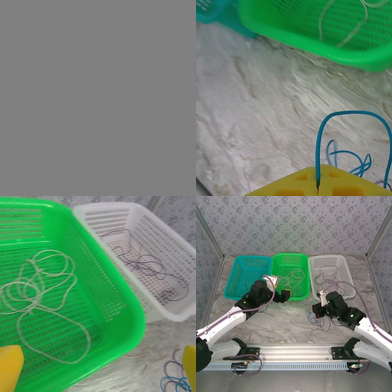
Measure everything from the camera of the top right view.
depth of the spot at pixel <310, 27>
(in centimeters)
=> Around 35.3 centimeters.
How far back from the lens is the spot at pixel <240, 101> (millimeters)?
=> The depth is 379 millimeters.
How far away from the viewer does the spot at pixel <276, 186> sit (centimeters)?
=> The camera is 7.3 centimeters from the spot at pixel <276, 186>.
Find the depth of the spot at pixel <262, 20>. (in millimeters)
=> Estimated at 317 millimeters.
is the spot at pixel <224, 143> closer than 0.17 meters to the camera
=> nope
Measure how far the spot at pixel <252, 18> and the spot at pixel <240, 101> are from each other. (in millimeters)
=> I get 152 millimeters.
